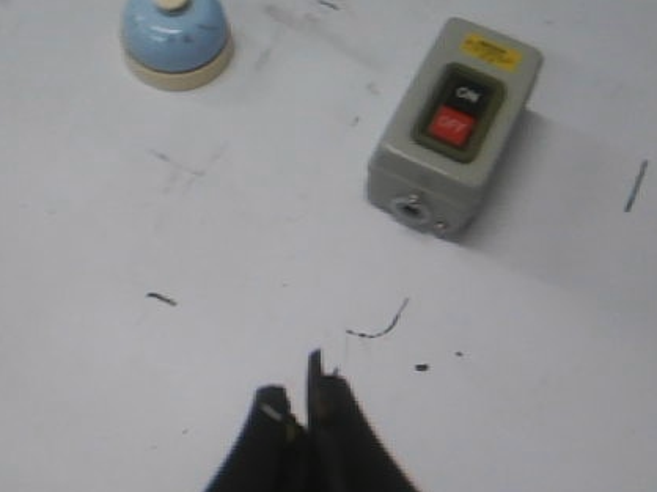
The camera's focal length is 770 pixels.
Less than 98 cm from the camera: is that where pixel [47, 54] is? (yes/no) Yes.
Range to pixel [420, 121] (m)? Approximately 0.372 m.
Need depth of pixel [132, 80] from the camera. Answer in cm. Approximately 43.2 cm.
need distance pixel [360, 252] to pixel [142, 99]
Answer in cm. Approximately 15.0 cm.
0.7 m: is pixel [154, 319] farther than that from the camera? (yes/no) No.
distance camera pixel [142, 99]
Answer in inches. Approximately 16.8 in.
